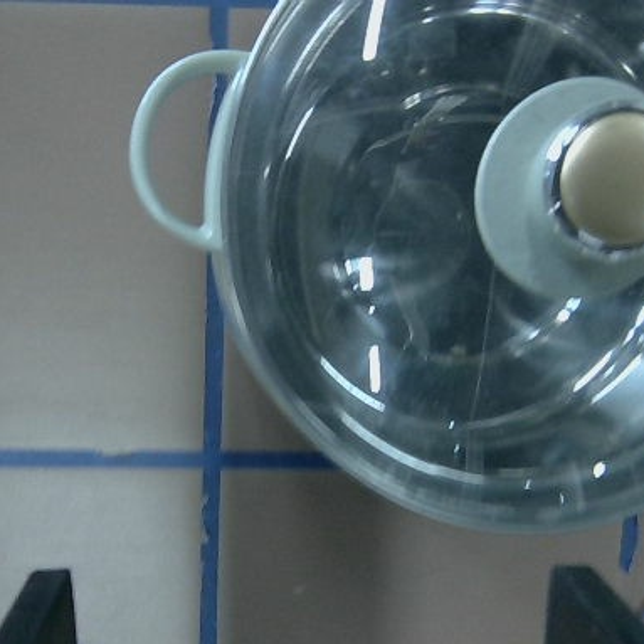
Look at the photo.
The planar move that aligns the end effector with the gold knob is 9.4 cm right and 8.9 cm up.
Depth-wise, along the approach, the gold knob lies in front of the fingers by 8.9 cm.
